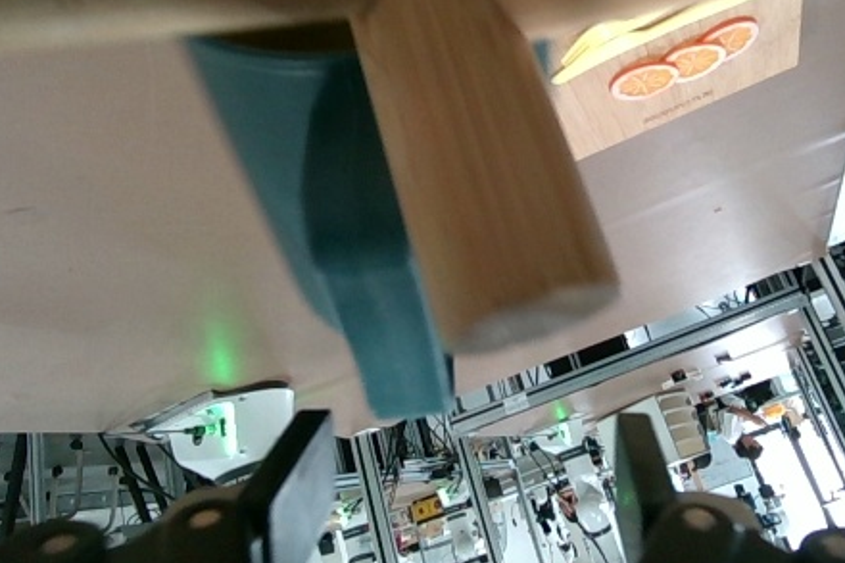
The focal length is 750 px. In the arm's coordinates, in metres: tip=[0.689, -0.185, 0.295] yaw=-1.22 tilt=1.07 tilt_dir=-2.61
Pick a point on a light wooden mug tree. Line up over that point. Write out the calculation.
Light wooden mug tree: at (506, 237)
Where the gripper would land: (451, 404)
Offset right in the picture: about 0.016 m
Offset up in the picture: about 0.095 m
Picture right, in the arm's axes = (cos(yaw), sin(yaw)) = (cos(-1.22), sin(-1.22)) = (0.344, -0.939)
Picture up, in the arm's axes = (-sin(yaw), cos(yaw)) = (0.939, 0.344)
Move = offset right * picture right + offset up * picture up = 0.016 * (0.344, -0.939) + 0.095 * (0.939, 0.344) = (0.095, 0.018) m
Goal = tip + move = (0.689, -0.185) + (0.095, 0.018) = (0.784, -0.167) m
Distance to move = sqrt(0.095^2 + 0.018^2) = 0.097 m
Lined up already (within 0.02 m)? 0.097 >= 0.02, so no
